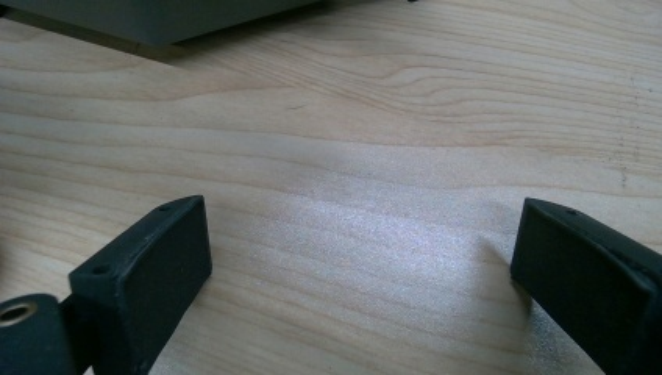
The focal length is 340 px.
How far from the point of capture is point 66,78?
0.291ft

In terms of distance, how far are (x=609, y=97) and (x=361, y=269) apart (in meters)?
0.080

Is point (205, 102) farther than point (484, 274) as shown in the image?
Yes

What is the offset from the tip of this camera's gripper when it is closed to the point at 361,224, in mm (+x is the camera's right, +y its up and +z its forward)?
(-2, -1, -40)

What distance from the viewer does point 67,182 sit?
0.236ft

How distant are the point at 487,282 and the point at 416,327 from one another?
1.6cm

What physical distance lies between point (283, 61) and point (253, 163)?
32 mm

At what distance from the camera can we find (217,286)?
0.062 meters

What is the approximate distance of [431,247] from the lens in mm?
71

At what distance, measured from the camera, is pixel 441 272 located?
0.224ft

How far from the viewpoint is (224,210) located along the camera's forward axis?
0.226 ft

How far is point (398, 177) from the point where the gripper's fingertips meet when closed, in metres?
0.036

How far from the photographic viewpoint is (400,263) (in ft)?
0.227

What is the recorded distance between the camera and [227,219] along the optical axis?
68 millimetres

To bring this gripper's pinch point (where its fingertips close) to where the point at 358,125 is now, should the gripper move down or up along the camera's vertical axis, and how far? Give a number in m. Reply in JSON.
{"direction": "up", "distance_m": 0.022}

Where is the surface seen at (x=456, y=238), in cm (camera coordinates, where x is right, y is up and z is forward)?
(2.7, -1.1, 7.1)

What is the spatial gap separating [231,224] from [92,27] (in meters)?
0.058

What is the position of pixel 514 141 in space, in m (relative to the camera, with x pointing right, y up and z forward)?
(0.045, 0.011, 0.082)

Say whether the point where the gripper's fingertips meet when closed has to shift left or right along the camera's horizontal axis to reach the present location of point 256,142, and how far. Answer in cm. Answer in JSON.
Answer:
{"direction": "left", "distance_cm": 2.6}

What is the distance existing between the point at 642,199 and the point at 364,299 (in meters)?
0.066

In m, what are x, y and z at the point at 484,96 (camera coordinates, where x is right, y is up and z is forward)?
(0.041, 0.024, 0.089)

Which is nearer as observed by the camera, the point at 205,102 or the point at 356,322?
the point at 356,322

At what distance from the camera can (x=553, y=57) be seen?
3.75 inches

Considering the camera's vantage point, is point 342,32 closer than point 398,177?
No

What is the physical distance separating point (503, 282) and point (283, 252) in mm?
43
